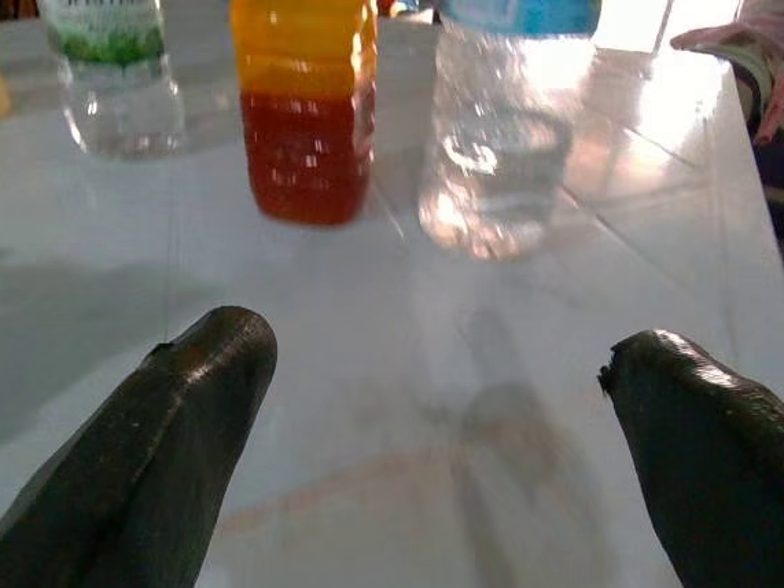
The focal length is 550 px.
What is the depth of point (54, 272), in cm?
21.9
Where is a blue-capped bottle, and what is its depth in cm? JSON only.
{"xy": [504, 131], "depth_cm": 21.4}
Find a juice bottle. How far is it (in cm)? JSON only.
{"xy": [308, 116], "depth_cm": 23.0}
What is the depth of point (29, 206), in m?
0.263
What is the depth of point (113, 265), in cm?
22.4
